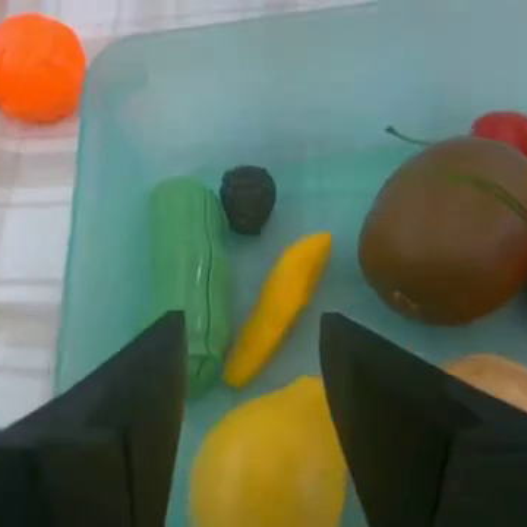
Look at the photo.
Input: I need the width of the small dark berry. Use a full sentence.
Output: The physical width of the small dark berry comes out to 0.8 inches.
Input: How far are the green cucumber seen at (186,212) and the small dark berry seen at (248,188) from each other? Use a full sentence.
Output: As the crow flies, the green cucumber seen at (186,212) to the small dark berry seen at (248,188) is 1.0 inches.
